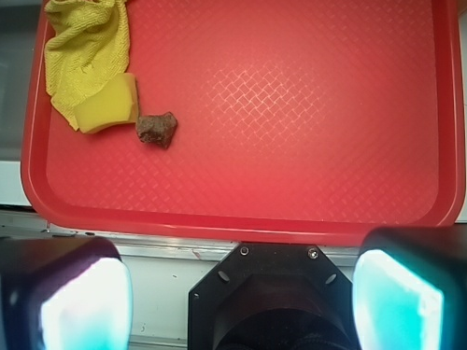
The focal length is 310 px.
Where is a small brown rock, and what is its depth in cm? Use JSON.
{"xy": [158, 129], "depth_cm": 26.0}
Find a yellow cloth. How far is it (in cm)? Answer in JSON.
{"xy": [87, 44], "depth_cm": 27.8}
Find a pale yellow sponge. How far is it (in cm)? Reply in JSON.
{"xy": [109, 107], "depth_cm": 26.5}
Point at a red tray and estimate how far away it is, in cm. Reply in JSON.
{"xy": [254, 212], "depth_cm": 27.0}
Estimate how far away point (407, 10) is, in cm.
28.6
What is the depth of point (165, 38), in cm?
28.8
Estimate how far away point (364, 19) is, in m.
0.287
